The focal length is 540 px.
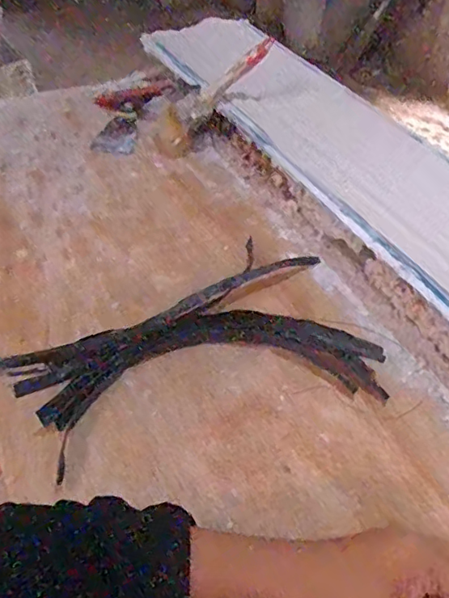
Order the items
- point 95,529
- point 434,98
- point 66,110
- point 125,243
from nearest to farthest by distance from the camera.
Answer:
point 95,529
point 125,243
point 66,110
point 434,98

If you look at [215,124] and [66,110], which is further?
[66,110]

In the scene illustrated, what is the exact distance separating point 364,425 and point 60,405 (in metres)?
0.259

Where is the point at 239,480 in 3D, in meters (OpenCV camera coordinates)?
(0.011, 0.143, 0.429)

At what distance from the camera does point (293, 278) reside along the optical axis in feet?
1.895

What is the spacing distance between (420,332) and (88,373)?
0.317 meters

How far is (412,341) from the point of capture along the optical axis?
1.734ft

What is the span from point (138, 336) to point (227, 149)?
353 mm

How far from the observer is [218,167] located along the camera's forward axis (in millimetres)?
730

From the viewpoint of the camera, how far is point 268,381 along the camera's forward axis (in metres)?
0.492

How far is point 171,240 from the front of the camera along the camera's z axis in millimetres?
630

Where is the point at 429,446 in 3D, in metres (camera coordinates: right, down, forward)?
(0.171, 0.123, 0.457)

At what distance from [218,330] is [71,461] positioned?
0.178 meters

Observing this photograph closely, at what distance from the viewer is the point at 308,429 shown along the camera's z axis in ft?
1.516

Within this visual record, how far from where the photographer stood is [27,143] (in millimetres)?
763

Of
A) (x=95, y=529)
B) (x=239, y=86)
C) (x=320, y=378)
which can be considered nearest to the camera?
(x=95, y=529)

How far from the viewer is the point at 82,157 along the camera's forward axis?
2.412ft

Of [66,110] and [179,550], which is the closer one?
[179,550]

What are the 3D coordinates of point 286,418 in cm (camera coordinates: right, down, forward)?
(5.4, 10.3, 46.9)

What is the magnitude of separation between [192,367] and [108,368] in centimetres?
7.7

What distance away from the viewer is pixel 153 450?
17.31 inches

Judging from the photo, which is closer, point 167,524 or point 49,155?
point 167,524

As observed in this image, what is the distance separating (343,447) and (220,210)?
0.346m
